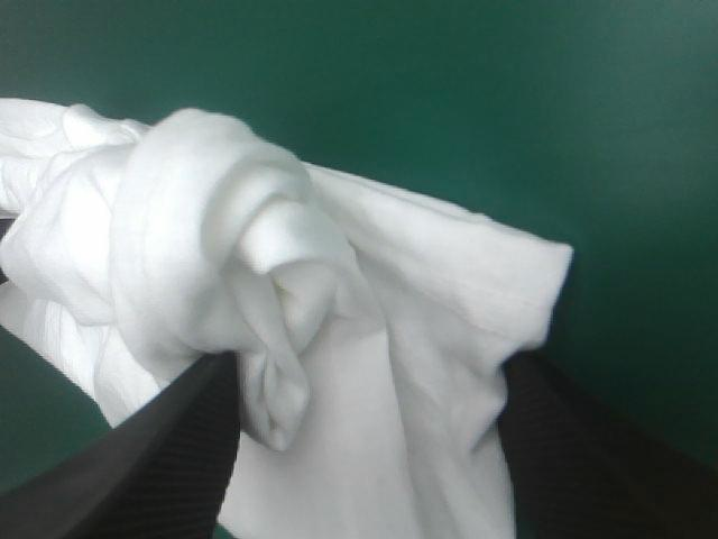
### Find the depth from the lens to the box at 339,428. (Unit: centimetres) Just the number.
not found

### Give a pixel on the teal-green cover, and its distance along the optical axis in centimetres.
505,112, 10.6 cm

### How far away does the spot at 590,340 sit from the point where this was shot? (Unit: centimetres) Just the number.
10.6

